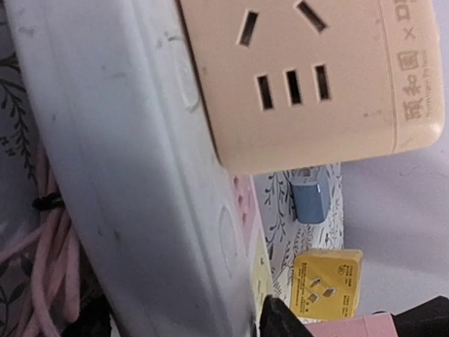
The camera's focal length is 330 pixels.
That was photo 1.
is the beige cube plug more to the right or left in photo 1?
Right.
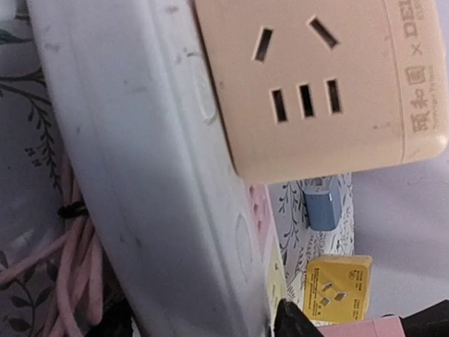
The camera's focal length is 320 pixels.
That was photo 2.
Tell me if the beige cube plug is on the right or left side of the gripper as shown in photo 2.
Right.
